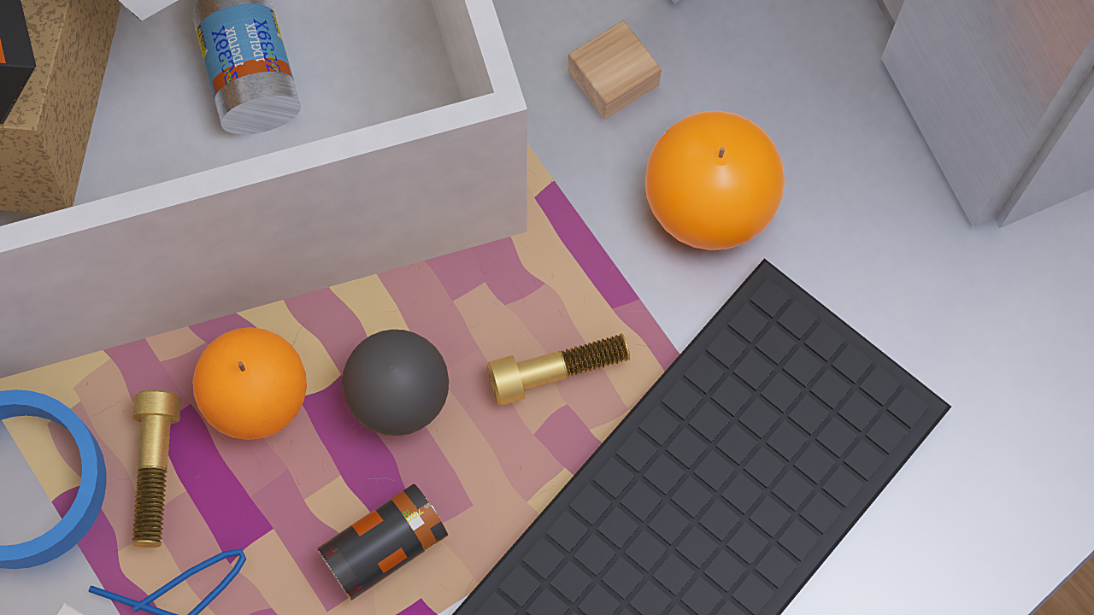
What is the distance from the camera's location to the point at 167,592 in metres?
1.034

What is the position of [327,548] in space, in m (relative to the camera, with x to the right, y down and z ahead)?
(-0.113, 0.125, 1.012)

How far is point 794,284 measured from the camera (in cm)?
107.6

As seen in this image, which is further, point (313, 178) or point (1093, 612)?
point (1093, 612)

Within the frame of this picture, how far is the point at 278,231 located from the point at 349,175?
0.206ft

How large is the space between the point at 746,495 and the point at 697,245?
0.138 metres

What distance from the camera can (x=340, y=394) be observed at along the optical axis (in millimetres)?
1068

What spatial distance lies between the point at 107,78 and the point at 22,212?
0.302 ft

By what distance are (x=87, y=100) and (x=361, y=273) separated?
0.175 meters

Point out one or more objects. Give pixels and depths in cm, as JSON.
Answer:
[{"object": "battery", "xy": [383, 541], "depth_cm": 101.1}, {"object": "block", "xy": [614, 69], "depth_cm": 110.5}]

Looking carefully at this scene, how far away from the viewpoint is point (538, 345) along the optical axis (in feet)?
3.538

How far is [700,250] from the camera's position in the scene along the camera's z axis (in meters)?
1.097

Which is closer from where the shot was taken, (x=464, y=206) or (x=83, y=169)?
(x=464, y=206)

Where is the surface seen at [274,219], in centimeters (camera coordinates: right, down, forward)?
(-13.5, -4.4, 97.3)

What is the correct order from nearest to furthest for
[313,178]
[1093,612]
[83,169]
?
[313,178] → [83,169] → [1093,612]

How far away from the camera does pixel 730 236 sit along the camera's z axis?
1.052 metres

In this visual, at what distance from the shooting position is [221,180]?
92.4cm

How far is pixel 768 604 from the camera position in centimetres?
102.2
